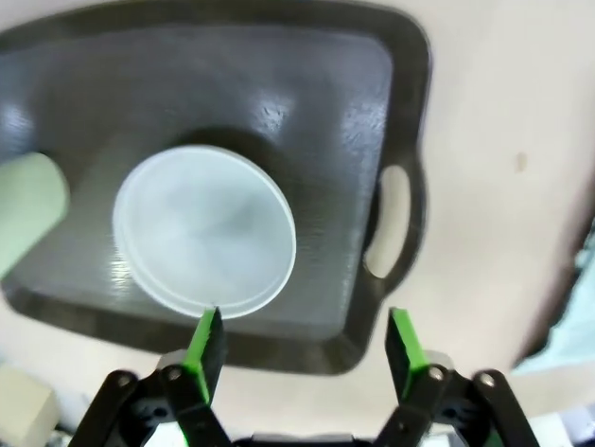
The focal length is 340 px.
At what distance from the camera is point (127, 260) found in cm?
20.5

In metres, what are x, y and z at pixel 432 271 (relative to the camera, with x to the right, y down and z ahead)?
(0.112, 0.039, 0.268)

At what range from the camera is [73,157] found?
232 millimetres

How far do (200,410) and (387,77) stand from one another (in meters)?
0.210

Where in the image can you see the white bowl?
(203, 233)

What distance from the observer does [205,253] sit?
246 millimetres

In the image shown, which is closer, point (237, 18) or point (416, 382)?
point (416, 382)

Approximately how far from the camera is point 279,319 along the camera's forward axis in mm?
289

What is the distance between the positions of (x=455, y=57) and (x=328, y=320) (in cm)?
23.1

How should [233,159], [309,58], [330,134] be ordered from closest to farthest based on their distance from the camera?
[233,159]
[309,58]
[330,134]

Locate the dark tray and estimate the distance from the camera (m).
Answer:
(354,137), 0.223 m

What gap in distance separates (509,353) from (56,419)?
2.926 m

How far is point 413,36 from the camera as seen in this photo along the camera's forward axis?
176 millimetres

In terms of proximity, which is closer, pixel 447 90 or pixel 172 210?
pixel 447 90

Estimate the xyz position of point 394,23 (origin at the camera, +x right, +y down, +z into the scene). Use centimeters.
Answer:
(5.7, -11.9, 17.4)

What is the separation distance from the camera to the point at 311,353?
292 millimetres

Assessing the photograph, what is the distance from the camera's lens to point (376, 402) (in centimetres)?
34.2

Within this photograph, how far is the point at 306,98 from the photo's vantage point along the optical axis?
0.701 ft

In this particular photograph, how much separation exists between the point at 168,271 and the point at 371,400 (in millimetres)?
262
